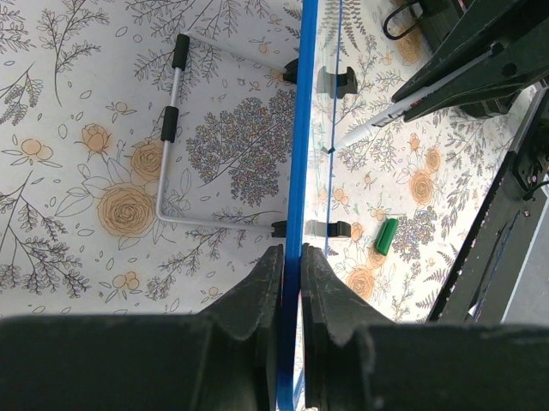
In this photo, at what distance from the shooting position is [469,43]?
208 millimetres

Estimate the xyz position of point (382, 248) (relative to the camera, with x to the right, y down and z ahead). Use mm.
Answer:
(117, 47, 390)

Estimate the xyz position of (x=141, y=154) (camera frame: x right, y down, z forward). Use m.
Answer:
(-0.100, -0.038, 0.285)

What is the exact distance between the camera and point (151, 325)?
36 millimetres

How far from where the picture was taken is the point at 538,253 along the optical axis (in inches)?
22.06

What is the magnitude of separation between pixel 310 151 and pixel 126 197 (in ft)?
0.613

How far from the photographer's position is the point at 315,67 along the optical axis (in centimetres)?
13.8

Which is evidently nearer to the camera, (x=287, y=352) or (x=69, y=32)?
(x=287, y=352)

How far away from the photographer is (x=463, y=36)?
209mm

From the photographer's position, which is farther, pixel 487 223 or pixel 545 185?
pixel 545 185

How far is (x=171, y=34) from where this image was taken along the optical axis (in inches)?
11.75

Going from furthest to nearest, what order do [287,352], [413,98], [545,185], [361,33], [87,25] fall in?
[545,185], [361,33], [87,25], [413,98], [287,352]

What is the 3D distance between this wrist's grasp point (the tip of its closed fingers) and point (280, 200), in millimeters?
193

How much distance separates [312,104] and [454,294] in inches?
16.30

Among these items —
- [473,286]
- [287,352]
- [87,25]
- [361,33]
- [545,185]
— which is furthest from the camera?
[545,185]

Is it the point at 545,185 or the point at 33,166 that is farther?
the point at 545,185

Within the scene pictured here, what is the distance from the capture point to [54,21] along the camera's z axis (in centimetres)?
26.2

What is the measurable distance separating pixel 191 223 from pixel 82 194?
0.259 ft

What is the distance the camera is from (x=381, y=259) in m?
0.398

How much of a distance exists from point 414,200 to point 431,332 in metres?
0.424

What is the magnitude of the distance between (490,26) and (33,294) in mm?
323

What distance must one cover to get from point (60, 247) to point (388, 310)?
319mm

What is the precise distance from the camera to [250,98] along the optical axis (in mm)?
330

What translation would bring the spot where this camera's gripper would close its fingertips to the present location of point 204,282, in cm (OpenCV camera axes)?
(-6.5, 4.3, 15.5)

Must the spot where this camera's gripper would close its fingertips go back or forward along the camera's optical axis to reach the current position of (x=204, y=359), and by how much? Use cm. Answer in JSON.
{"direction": "back", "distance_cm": 10.8}

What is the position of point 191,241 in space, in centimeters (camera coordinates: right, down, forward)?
(-6.5, 2.8, 30.0)

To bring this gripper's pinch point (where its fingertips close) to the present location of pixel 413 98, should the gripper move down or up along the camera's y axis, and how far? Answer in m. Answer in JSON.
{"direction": "up", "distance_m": 0.095}
